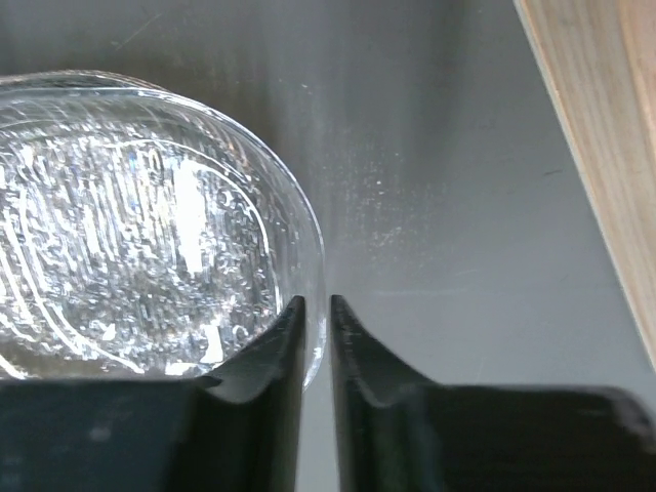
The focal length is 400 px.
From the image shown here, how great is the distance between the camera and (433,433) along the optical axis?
4.0 cm

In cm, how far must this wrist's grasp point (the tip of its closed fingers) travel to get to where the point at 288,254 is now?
3.9

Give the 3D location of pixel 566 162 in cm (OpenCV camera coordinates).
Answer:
(11.4, -4.1, 18.9)

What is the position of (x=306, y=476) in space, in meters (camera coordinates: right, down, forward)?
(-0.015, 0.159, 0.279)

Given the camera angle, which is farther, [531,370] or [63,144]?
[531,370]

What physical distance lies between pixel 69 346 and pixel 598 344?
0.969ft

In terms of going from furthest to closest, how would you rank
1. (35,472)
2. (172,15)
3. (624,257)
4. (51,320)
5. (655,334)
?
(655,334) > (624,257) > (51,320) > (172,15) > (35,472)

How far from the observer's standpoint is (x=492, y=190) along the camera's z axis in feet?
0.631

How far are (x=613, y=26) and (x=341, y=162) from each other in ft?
0.340

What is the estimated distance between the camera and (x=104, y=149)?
0.498 ft

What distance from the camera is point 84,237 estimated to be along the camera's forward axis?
0.166 meters

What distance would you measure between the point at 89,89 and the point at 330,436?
0.762 ft

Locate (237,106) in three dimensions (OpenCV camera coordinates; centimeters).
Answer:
(-3.7, -5.9, 16.4)

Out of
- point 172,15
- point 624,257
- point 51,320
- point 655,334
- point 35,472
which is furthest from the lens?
point 655,334

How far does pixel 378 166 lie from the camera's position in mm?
182

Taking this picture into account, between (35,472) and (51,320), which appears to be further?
(51,320)

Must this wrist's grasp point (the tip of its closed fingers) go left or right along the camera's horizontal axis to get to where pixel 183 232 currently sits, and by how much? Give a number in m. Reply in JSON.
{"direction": "left", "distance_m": 0.057}

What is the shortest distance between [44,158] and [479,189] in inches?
7.29

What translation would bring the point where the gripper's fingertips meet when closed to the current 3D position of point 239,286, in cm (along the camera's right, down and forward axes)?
(-3.7, -0.3, 3.4)

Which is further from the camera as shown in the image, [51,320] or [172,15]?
[51,320]

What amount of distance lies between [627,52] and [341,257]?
133 millimetres

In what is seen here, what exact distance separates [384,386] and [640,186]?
0.484 feet

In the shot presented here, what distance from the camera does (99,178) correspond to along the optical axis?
0.157 meters

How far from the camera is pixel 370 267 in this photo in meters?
0.205

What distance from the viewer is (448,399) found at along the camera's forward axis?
36mm

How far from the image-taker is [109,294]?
0.585ft

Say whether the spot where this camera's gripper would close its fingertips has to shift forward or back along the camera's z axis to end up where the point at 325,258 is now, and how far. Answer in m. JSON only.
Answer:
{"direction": "forward", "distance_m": 0.052}
